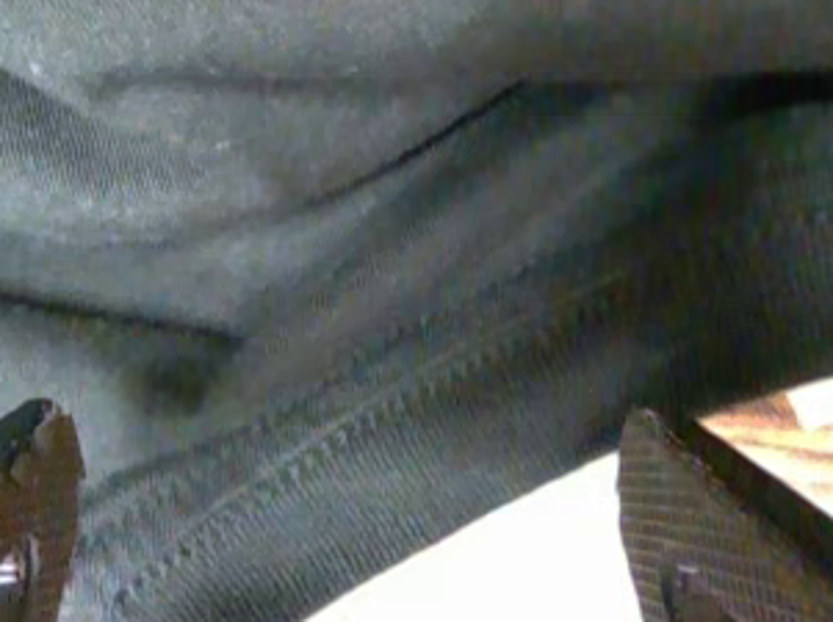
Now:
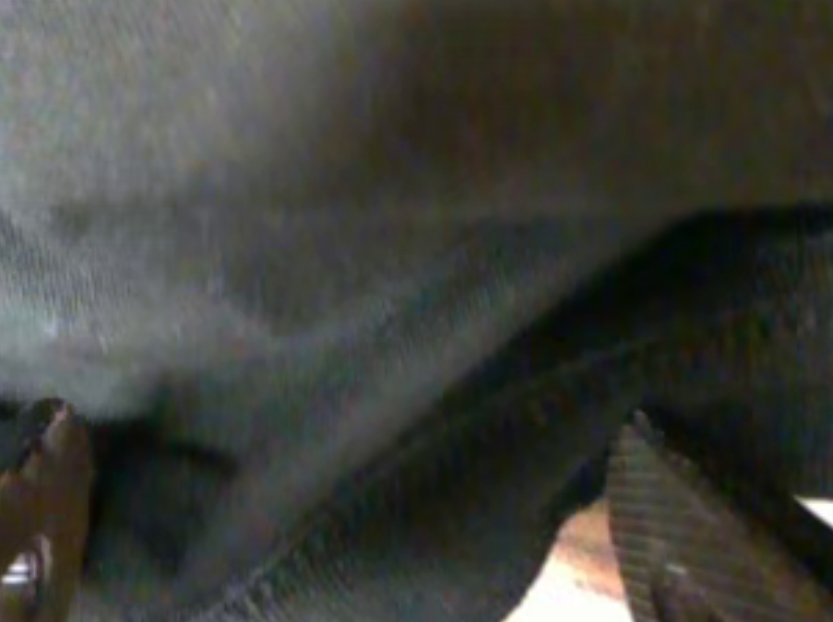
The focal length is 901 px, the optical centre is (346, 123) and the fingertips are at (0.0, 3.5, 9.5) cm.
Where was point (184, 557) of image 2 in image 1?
[204, 399]
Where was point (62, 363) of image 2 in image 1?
[97, 247]
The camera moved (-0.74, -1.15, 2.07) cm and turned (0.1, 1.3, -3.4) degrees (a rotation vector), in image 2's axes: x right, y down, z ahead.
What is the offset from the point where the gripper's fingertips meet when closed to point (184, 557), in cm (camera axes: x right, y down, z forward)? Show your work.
In image 1: (204, 399)
Lens distortion: small
Without the rotation = (204, 399) rotated by (-0.1, -1.3, 3.4) degrees = (167, 392)
Parallax in y = 392 - 557 = -165 px
Pixels from centre = 392 - 123 = 269 px
Depth = (focal length × move down - pixels from centre × move ahead) / parallax = (901 × (-1.15) - 269 × 2.07) / (-165) = (-1036.15 - 556.83) / (-165) = -1592.98 / (-165) = 9.7 cm
Right of the camera = (x - centre x) × depth / focal length = (184 - 346) × 9.7 / 901 = -1.7 cm
Down from the camera = (y - centre y) × depth / focal length = (557 - 123) × 9.7 / 901 = 4.7 cm
Offset = (right, down, depth) - fingertips = (-1.7, 4.7, 9.7) - (0.0, 3.5, 9.5) = (-1.7, 1.2, 0.2) cm
Between the fingers? maybe
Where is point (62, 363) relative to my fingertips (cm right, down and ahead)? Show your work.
In image 1: (97, 247)
Lens distortion: small
Without the rotation = (97, 247) rotated by (-0.1, -1.3, 3.4) degrees = (68, 234)
Parallax in y = 234 - 363 = -129 px
Pixels from centre = 234 - 123 = 111 px
Depth = (focal length × move down - pixels from centre × move ahead) / parallax = (901 × (-1.15) - 111 × 2.07) / (-129) = (-1036.15 - 229.77) / (-129) = -1265.92 / (-129) = 9.8 cm
Right of the camera = (x - centre x) × depth / focal length = (62 - 346) × 9.8 / 901 = -3.1 cm
Down from the camera = (y - centre y) × depth / focal length = (363 - 123) × 9.8 / 901 = 2.6 cm
Offset = (right, down, depth) - fingertips = (-3.1, 2.6, 9.8) - (0.0, 3.5, 9.5) = (-3.1, -0.9, 0.3) cm
Between the fingers? maybe
